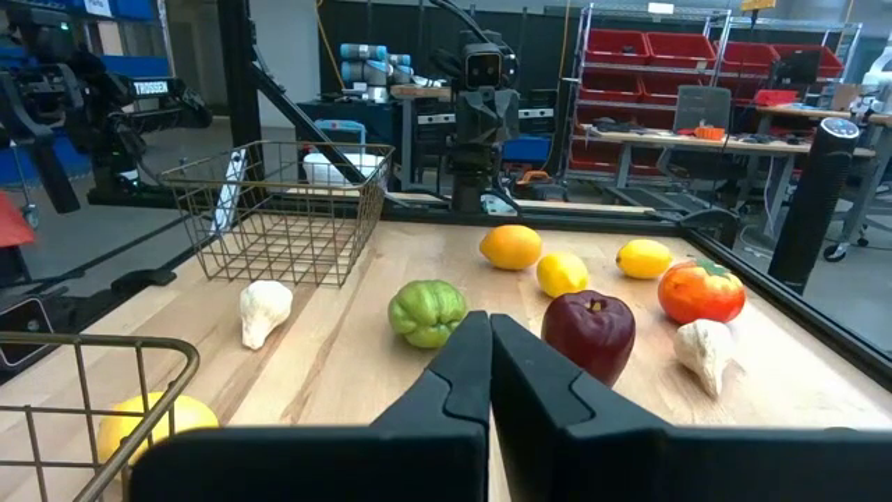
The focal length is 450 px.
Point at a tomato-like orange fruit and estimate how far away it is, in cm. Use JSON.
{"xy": [701, 290], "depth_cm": 45.1}
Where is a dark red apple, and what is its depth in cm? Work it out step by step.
Position in the image: (590, 320)
Edge pixels: (553, 302), (629, 353)
Apparent size = sqrt((629 - 553)^2 + (353 - 302)^2) = 92 px
Actual size ≈ 6.6 cm
Distance = focal length * actual size / apparent size = 450 * 6.6 / 92 = 32.3 cm
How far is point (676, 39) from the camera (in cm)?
364.6
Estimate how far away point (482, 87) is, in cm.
58.0
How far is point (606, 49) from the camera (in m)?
3.710
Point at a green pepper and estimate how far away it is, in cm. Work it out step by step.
Position in the image: (425, 311)
Edge pixels: (405, 338), (446, 283)
Apparent size = sqrt((446 - 405)^2 + (338 - 283)^2) = 69 px
Actual size ≈ 6.1 cm
Distance = focal length * actual size / apparent size = 450 * 6.1 / 69 = 39.8 cm
